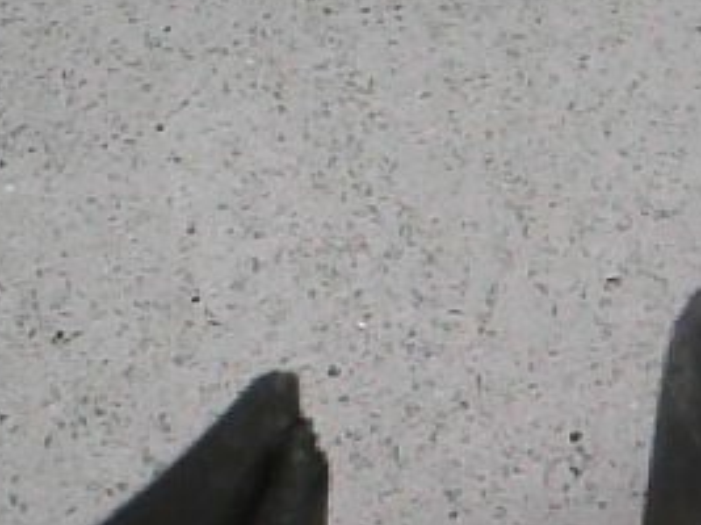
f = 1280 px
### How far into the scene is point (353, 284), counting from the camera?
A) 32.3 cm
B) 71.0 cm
A

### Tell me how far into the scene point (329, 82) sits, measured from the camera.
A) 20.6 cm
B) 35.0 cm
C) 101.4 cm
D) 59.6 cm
B

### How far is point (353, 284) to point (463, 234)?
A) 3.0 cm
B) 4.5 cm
A

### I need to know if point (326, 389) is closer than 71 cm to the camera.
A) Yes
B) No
A

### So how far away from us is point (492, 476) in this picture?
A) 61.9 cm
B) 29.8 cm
B

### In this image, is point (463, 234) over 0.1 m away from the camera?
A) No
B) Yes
B

